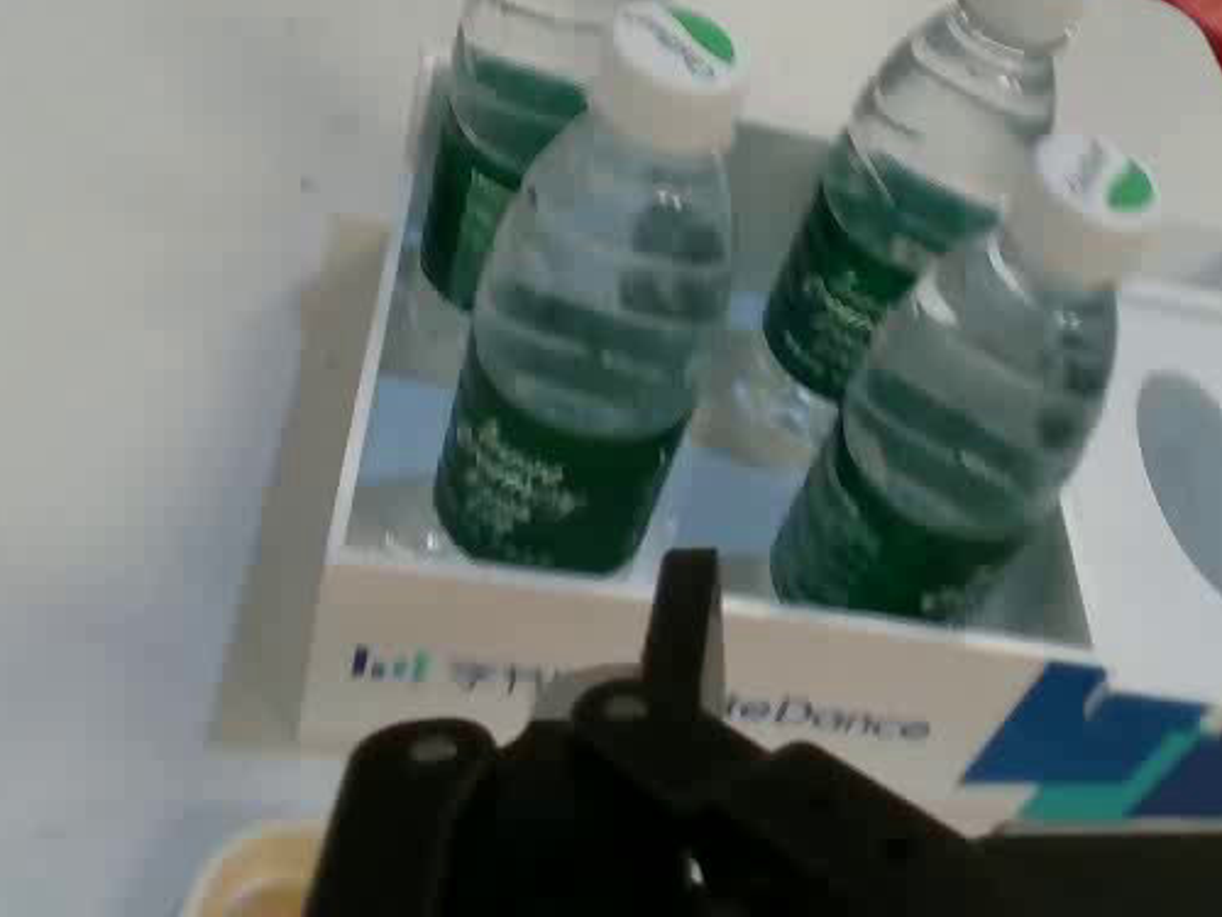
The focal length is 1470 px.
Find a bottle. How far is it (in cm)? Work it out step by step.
Pixel: (947, 463)
Edge pixels: (875, 337), (1087, 439)
Span in the image = √((1087 − 875)² + (439 − 337)²) = 235 px
True span ≈ 5.5 cm
Distance from the camera = focal length × true span ÷ span in the image = 1470 × 5.5 ÷ 235 = 34.4 cm
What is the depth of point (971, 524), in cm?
35.4
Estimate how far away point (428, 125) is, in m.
0.439
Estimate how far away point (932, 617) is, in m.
0.380
